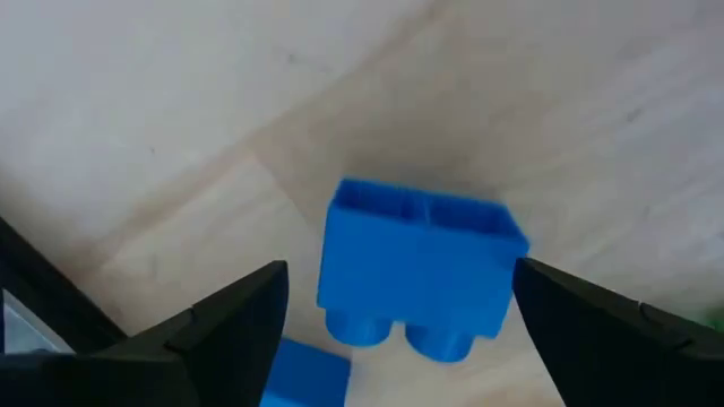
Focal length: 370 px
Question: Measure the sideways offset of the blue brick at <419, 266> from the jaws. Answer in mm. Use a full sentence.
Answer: For the fingers to line up with the blue brick at <419, 266>, the hand should shift 7 millimetres to the right.

